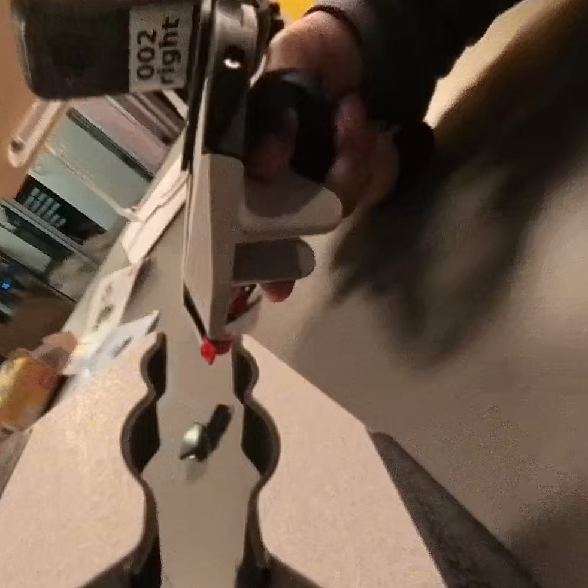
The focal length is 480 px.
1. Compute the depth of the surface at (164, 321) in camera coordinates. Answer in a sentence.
Measured from the camera, the surface at (164, 321) is 39.5 cm away.
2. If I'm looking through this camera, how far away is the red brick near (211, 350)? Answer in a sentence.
From the viewpoint of this photo, the red brick near (211, 350) is 16.9 cm away.
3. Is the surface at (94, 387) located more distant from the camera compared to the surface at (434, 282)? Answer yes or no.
no
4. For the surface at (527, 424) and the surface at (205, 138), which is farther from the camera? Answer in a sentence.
Ranking the surface at (527, 424) and the surface at (205, 138) by depth, the farther comes out as the surface at (205, 138).
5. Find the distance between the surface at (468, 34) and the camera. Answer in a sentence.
In this image, the depth of the surface at (468, 34) is roughly 26.1 cm.
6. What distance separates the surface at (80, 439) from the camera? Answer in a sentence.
In this image, the depth of the surface at (80, 439) is roughly 8.3 cm.
